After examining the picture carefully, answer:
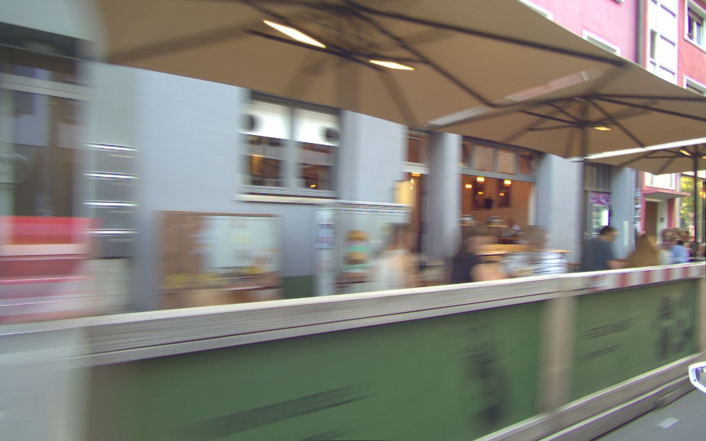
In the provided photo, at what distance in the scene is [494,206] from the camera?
1151cm

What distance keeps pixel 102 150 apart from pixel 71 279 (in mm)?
1511

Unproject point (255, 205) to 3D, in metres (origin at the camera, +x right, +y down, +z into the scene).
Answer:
(-1.48, -0.24, 5.33)

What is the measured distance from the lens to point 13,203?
176 inches

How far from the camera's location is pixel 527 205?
9.58 m

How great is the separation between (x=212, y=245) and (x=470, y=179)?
32.2 feet

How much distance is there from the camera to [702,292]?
3.82 m

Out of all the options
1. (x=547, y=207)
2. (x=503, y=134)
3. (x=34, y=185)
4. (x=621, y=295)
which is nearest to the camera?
(x=621, y=295)

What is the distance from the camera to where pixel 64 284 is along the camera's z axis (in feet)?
14.1

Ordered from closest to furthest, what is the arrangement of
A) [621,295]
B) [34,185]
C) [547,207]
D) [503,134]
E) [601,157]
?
[621,295], [34,185], [503,134], [601,157], [547,207]

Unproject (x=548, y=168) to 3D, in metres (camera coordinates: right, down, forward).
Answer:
(4.79, -1.31, 9.01)

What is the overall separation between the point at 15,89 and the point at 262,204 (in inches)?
127

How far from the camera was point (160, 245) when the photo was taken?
4.40 meters

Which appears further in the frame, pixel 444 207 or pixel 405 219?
pixel 444 207

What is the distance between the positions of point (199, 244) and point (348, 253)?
2.10 meters

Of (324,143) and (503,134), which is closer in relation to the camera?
(503,134)

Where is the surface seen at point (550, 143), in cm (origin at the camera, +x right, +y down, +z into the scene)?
(329, -129, 611)

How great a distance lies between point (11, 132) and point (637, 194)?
14.6m

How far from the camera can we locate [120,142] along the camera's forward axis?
14.4ft

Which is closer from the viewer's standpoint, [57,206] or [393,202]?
[57,206]

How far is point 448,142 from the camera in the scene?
7.27m

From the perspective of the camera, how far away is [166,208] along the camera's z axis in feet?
15.5

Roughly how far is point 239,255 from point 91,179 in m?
1.87
